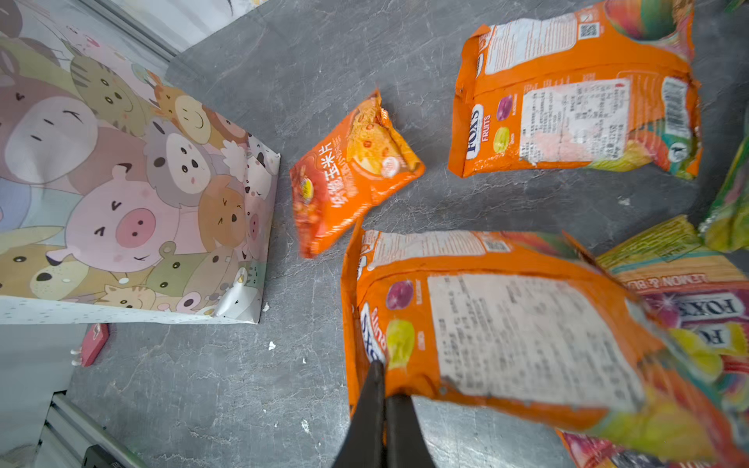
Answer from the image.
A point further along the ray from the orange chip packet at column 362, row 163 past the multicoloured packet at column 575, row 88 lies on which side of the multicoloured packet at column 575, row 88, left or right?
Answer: right
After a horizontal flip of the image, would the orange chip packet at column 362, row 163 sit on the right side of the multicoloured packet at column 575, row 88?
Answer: yes
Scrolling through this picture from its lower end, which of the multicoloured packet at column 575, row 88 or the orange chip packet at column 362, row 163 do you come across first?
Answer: the orange chip packet
